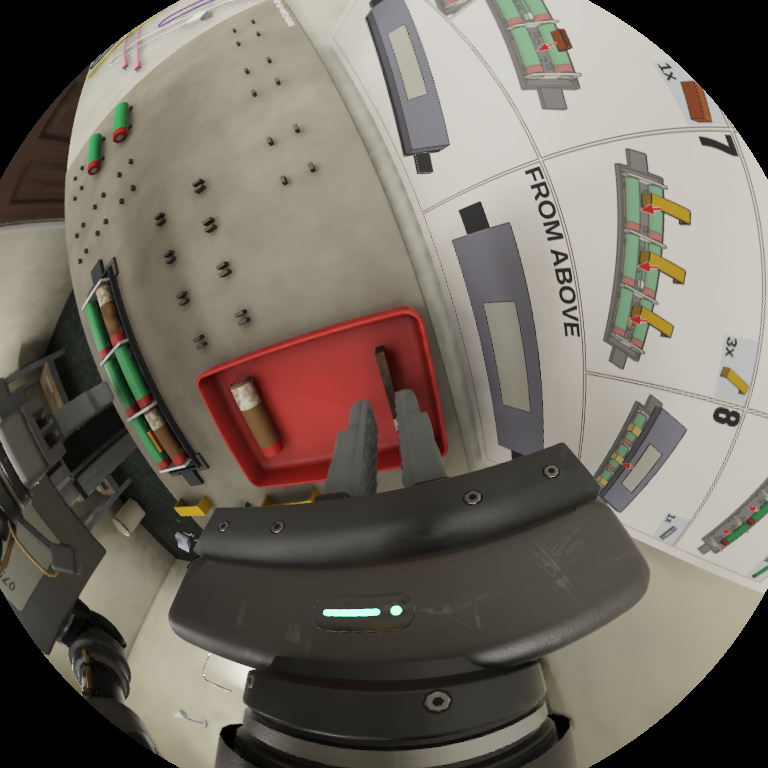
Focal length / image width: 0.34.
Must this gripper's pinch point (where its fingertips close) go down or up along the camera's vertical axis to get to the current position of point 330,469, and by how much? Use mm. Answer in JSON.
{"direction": "down", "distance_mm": 19}

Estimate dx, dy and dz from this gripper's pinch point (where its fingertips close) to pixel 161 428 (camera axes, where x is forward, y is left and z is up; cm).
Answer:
(4.1, 22.4, -3.0)

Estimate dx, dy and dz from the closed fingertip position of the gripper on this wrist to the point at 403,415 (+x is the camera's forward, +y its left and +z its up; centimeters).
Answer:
(-3.0, -0.8, 0.0)

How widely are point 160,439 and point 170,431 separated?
0.01 metres

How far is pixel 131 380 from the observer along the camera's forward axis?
0.558 ft

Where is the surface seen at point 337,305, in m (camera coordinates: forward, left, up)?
(0.170, 0.031, 0.053)

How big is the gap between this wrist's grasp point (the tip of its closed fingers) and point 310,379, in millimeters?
68

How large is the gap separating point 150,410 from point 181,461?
0.202ft

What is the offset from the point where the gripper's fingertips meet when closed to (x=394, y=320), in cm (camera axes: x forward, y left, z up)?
(1.9, -0.6, 5.7)

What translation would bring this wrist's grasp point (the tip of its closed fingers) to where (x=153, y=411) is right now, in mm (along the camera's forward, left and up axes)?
(36, 229, -12)

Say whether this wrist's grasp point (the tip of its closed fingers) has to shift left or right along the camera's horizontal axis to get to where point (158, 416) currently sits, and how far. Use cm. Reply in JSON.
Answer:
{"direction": "left", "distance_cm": 22.6}

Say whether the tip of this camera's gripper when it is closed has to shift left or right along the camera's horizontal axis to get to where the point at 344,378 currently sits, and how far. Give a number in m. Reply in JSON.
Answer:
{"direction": "left", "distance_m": 0.030}

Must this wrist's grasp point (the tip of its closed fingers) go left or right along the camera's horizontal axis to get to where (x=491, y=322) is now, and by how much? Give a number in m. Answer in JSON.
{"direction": "right", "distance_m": 0.063}

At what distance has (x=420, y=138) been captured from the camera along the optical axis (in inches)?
4.13

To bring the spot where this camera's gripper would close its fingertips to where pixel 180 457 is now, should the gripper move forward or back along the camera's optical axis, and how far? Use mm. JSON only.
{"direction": "forward", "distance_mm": 54}

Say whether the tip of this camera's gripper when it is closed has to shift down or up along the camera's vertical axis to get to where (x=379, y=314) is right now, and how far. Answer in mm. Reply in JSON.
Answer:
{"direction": "up", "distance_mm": 55}

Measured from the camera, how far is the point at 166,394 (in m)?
0.20

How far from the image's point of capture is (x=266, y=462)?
21.9cm

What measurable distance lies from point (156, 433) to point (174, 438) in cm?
2.1

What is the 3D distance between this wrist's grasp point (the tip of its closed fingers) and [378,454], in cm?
6.8
